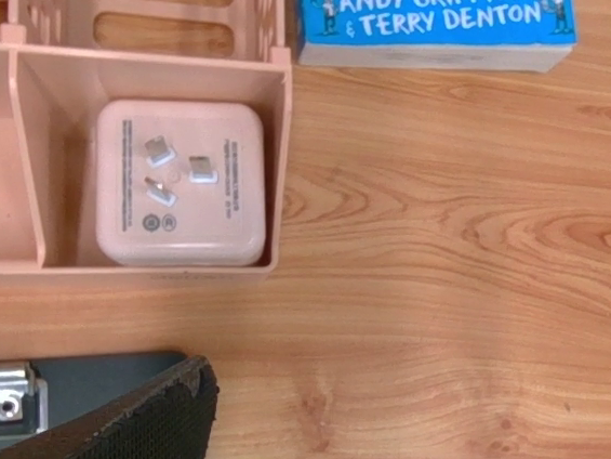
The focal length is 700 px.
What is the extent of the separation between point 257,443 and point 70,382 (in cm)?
7.9

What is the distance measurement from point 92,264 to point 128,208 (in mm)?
57

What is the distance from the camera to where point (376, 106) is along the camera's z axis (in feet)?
1.12

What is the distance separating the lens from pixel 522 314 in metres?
0.33

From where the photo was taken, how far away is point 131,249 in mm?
253

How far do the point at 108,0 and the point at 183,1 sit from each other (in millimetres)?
31

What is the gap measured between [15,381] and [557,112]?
278 mm

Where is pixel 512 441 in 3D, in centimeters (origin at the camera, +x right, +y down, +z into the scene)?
(9.8, 10.1, 31.8)

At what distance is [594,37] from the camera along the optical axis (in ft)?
1.20

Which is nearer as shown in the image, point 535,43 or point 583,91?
point 535,43

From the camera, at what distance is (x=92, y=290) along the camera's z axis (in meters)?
0.31

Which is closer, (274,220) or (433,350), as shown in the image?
(274,220)

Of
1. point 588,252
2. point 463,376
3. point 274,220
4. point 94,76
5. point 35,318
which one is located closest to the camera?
point 94,76

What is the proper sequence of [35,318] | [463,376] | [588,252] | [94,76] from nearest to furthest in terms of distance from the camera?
[94,76] → [35,318] → [463,376] → [588,252]

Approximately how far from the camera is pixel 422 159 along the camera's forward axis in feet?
1.11

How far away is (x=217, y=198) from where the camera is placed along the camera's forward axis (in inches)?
10.12

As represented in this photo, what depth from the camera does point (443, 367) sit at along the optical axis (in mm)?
321

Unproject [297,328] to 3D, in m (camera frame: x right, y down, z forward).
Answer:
(-0.002, 0.044, 0.315)

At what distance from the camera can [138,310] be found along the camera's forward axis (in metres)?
0.31

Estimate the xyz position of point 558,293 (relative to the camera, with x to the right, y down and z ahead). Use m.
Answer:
(0.127, 0.032, 0.336)

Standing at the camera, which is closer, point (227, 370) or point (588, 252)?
point (227, 370)

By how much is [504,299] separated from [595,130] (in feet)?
0.35

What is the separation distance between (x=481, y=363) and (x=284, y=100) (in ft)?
0.53
